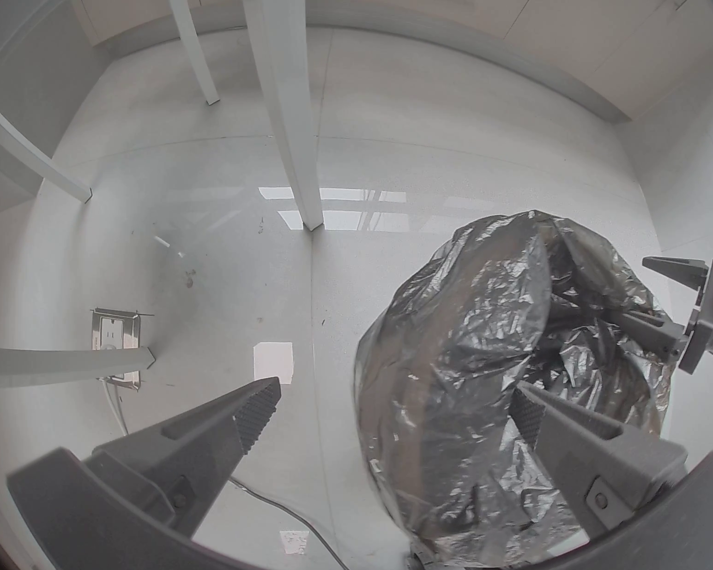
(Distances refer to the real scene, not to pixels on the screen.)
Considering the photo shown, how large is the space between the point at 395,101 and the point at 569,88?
78.4cm

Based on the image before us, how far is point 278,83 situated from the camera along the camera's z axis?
11.9cm

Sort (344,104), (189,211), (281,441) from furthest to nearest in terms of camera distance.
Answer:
(344,104), (189,211), (281,441)

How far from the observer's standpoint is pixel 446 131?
0.415 m

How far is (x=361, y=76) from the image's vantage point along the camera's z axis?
42.0 centimetres

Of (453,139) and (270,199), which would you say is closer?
(270,199)

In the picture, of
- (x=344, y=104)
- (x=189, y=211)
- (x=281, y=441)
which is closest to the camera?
(x=281, y=441)

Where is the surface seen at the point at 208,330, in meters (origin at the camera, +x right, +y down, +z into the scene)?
(-0.211, 0.066, 0.314)

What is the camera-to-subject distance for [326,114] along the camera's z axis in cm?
39.1

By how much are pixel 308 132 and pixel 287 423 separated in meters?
0.347

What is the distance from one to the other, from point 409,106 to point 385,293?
1.312 ft

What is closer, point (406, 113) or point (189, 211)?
point (189, 211)

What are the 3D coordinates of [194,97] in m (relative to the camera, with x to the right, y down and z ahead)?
(-0.361, -0.386, 0.370)

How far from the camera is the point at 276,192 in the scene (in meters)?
0.356

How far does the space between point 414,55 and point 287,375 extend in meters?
0.785

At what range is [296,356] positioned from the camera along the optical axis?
0.322m

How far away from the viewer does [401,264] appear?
0.357 m

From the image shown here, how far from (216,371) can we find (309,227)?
0.243 metres

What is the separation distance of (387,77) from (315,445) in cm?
72.0

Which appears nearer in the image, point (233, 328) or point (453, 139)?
point (233, 328)

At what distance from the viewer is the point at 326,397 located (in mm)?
317

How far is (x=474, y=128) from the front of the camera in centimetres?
42.7

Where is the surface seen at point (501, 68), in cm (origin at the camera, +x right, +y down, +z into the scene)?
(45.5, -70.5, 50.1)
